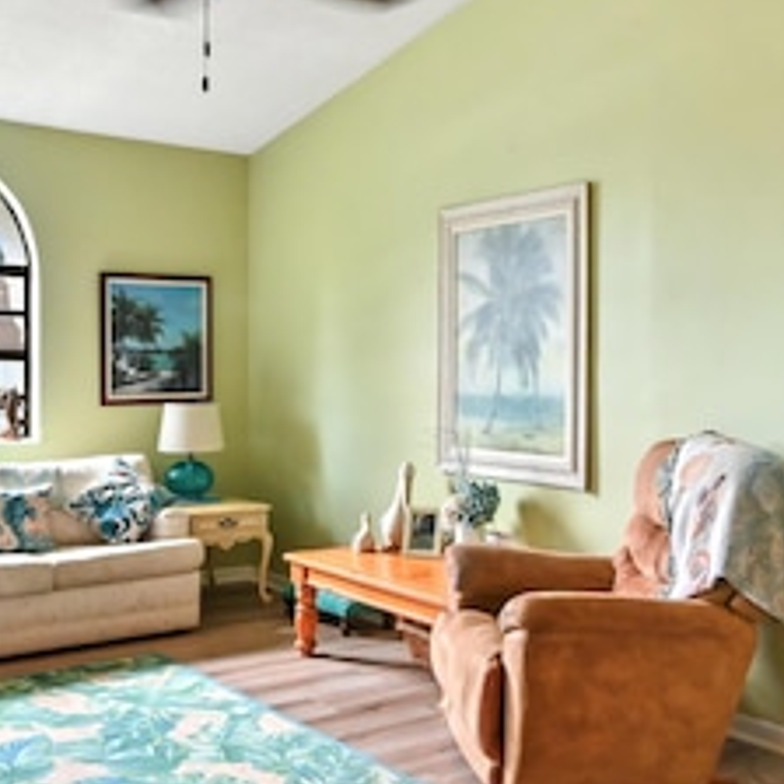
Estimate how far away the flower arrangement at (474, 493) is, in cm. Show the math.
Opposite edges: (466, 446), (466, 528)
Actual size ~ 36.5 cm
Size in the image = 528 - 446 = 82 px
Focal length ~ 1070 px
Depth = focal length * actual size / size in the image = 1070 * 36.5 / 82 = 476.3 cm
